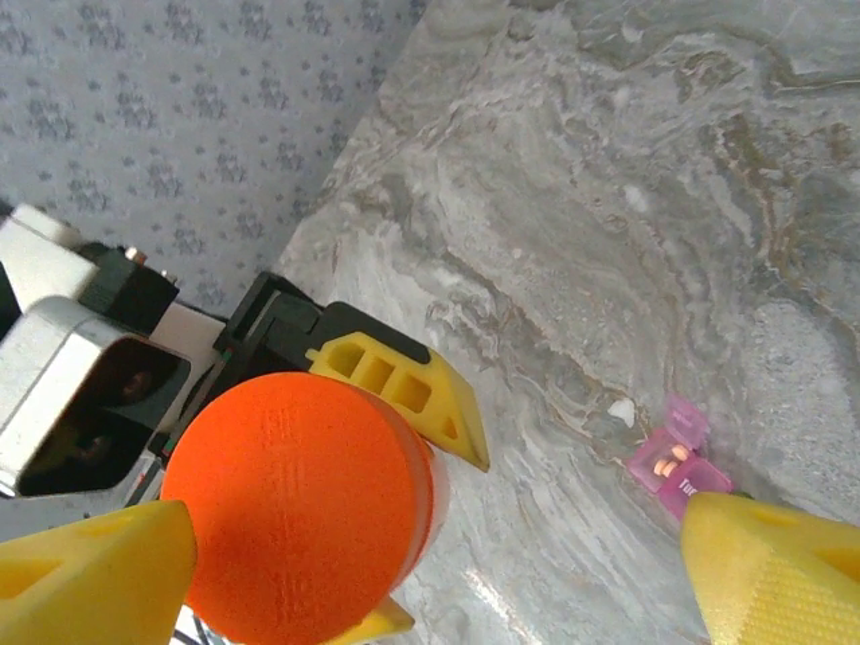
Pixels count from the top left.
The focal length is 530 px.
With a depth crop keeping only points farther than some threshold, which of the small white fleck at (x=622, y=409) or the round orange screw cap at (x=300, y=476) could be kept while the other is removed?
the small white fleck
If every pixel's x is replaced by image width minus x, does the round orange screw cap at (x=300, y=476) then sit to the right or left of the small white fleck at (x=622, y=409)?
right
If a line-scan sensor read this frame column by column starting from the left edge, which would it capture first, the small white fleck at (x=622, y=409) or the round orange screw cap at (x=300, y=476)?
the round orange screw cap
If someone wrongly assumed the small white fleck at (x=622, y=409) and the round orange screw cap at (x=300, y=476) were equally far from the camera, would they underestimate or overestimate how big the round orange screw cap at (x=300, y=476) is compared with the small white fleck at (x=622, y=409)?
overestimate
